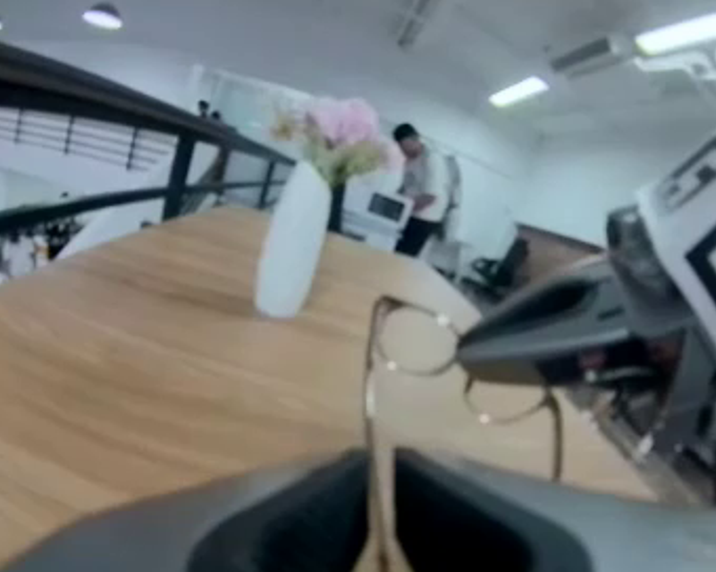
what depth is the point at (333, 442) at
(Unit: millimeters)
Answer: Seen from the camera, the point at (333, 442) lies at a depth of 241 millimeters.
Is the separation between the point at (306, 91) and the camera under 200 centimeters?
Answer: No.
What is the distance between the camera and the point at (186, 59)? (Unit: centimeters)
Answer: The depth of the point at (186, 59) is 393.3 centimeters.
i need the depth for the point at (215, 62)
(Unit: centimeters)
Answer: In this image, the depth of the point at (215, 62) is roughly 405.0 centimeters.
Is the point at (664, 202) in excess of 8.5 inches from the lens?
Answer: No.
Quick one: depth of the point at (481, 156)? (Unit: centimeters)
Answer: The point at (481, 156) lies at roughly 505.8 centimeters from the camera.
